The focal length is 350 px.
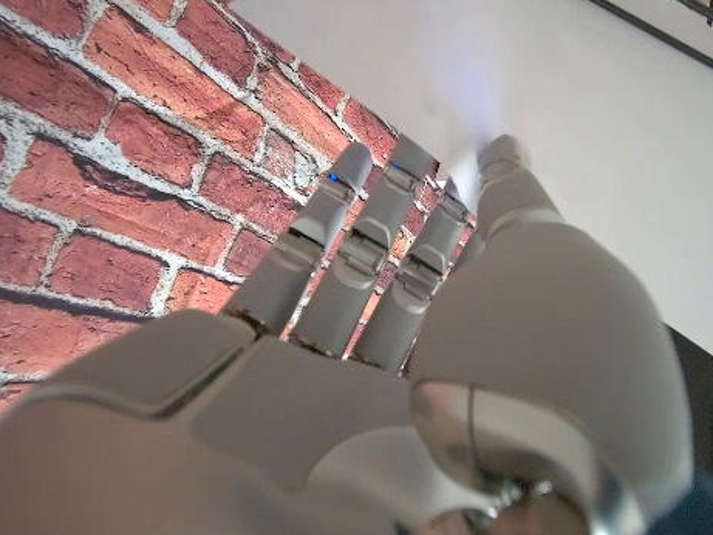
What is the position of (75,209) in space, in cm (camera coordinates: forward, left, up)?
(38.7, 26.7, 5.1)

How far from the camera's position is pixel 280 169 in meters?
0.524

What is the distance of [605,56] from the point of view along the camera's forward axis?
0.538 ft

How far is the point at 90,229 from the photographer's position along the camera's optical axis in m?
0.396

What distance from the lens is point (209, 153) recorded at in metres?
0.462

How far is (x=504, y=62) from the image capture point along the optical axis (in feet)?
0.484

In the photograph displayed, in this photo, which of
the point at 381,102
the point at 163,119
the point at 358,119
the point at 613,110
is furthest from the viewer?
the point at 358,119

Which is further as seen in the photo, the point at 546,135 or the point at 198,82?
the point at 198,82

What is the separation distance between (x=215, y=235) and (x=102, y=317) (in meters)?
0.137

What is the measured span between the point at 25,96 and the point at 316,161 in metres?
0.307

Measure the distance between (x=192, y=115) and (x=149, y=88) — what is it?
0.145 feet

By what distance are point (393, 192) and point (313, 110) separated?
47.1 cm

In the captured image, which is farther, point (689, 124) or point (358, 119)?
point (358, 119)

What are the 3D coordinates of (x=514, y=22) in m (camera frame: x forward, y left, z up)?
(0.155, -0.074, 0.106)

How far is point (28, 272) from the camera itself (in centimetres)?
37.1

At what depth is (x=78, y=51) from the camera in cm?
38.3

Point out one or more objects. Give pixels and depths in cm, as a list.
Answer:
- file (624, 158): 15.2 cm

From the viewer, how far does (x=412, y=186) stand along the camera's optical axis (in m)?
0.132
